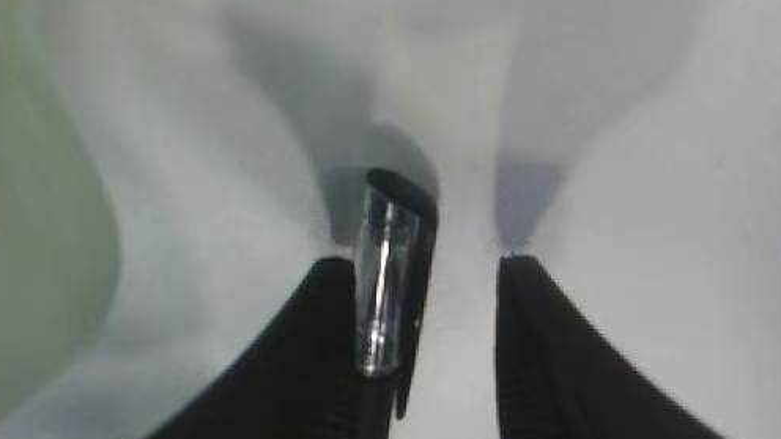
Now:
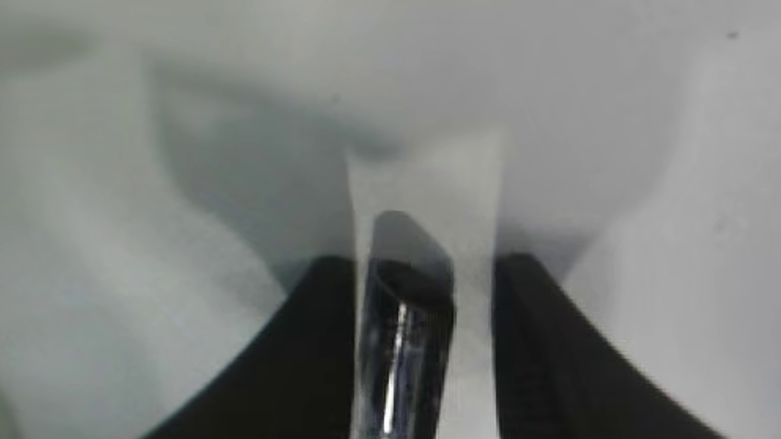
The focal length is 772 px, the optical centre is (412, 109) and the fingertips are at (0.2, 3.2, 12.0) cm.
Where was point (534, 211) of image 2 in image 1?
[525, 135]
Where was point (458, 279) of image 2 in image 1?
[446, 193]
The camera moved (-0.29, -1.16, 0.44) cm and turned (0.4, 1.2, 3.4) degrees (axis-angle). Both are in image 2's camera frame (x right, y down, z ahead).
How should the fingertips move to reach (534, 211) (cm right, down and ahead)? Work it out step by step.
In image 1: (525, 135)
Lens distortion: small
With the camera's turn undone = (525, 135) rotated by (-0.4, -1.2, -3.4) degrees = (510, 134)
Disparity in y = 134 - 211 = -77 px
Pixels from centre = 134 - 109 = 25 px
Depth = (focal length · move down - pixels from centre · move ahead) / disparity = (772 · (-1.16) - 25 · 0.44) / (-77) = (-895.52 - 11) / (-77) = -906.52 / (-77) = 11.8 cm
Right of the camera = (x - centre x) · depth / focal length = (534 - 412) · 11.8 / 772 = 1.9 cm
Down from the camera = (y - centre y) · depth / focal length = (211 - 109) · 11.8 / 772 = 1.6 cm
Offset = (right, down, depth) - fingertips = (1.9, 1.6, 11.8) - (0.2, 3.2, 12.0) = (1.7, -1.6, -0.2) cm
Is that point where the fingertips would close? maybe
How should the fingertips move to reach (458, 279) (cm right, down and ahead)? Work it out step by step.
In image 1: (446, 193)
Lens distortion: small
With the camera's turn undone = (446, 193) rotated by (-0.4, -1.2, -3.4) degrees = (435, 197)
Disparity in y = 197 - 279 = -82 px
Pixels from centre = 197 - 109 = 88 px
Depth = (focal length · move down - pixels from centre · move ahead) / disparity = (772 · (-1.16) - 88 · 0.44) / (-82) = (-895.52 - 38.72) / (-82) = -934.24 / (-82) = 11.4 cm
Right of the camera = (x - centre x) · depth / focal length = (458 - 412) · 11.4 / 772 = 0.7 cm
Down from the camera = (y - centre y) · depth / focal length = (279 - 109) · 11.4 / 772 = 2.5 cm
Offset = (right, down, depth) - fingertips = (0.7, 2.5, 11.4) - (0.2, 3.2, 12.0) = (0.5, -0.7, -0.6) cm
Is that point where the fingertips would close? yes
